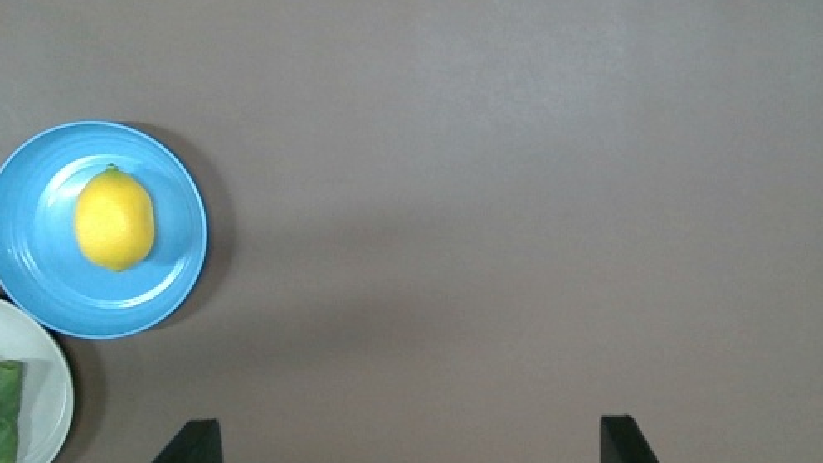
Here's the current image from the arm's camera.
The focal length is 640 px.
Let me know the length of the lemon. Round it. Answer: Roughly 9 centimeters
